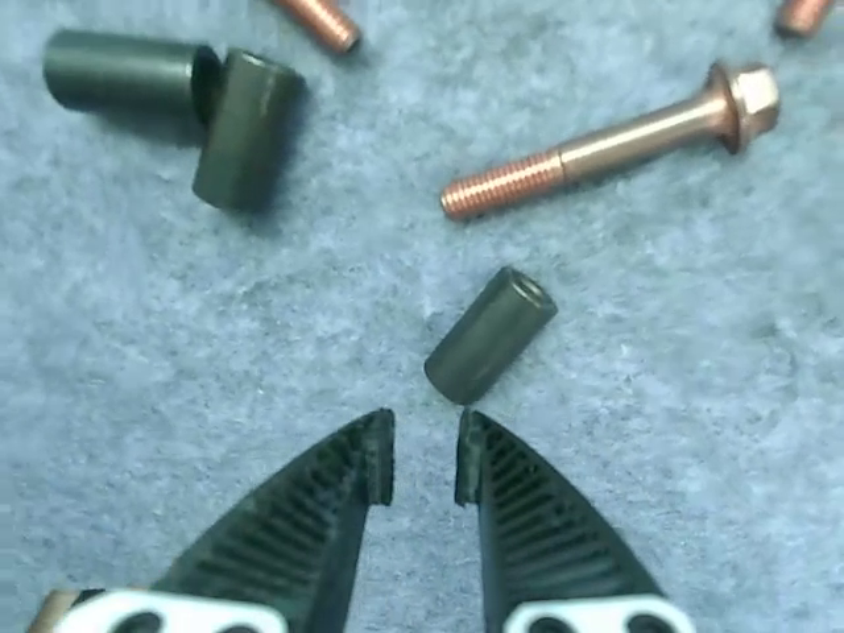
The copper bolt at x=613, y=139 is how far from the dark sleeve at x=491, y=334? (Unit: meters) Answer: 0.053 meters
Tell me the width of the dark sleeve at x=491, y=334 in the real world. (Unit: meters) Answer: 0.017 meters
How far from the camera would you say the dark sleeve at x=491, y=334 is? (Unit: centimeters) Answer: 14.6 centimeters
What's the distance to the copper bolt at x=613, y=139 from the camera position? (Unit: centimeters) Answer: 13.4 centimeters
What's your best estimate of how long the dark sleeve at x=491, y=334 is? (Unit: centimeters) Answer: 3.8 centimeters
